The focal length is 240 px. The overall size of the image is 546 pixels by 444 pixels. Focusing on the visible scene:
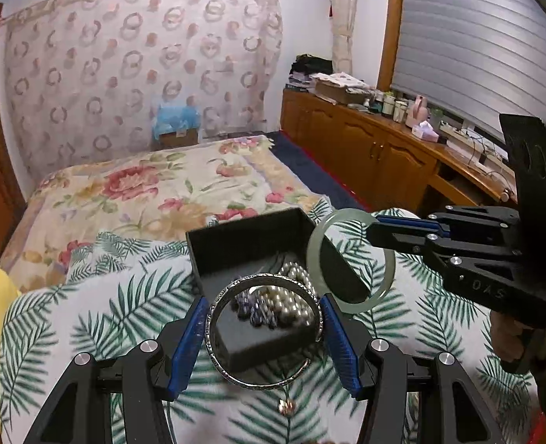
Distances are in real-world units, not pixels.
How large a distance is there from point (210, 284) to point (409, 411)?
0.24m

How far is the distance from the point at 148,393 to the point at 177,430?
14.1 cm

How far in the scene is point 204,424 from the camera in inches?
5.21

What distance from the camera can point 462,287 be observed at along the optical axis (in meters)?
0.09

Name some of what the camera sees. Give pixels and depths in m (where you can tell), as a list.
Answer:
- jade bangle (314, 246)
- floral bedspread (156, 188): 0.893 m
- silver engraved bangle (265, 386)
- open black box (250, 246): 0.259 m
- small ring (287, 406)
- fern-print cloth (109, 324): 0.184 m

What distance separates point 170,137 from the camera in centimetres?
156.9

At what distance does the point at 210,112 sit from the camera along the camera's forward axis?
1820 millimetres

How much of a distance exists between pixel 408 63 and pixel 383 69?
0.23 meters

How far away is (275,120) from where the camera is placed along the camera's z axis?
2158mm

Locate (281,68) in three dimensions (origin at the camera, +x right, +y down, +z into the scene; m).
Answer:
(0.090, -1.400, 1.861)

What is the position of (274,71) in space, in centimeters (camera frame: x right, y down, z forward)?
(2.2, -133.8, 183.5)

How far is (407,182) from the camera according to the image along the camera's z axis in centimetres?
120.5

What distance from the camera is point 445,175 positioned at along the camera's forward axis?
104.0cm

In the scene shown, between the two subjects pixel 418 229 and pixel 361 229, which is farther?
pixel 361 229

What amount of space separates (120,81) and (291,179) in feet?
4.97

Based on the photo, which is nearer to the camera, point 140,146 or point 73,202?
point 73,202

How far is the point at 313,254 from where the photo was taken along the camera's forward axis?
155 mm

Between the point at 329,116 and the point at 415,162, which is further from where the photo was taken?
the point at 329,116
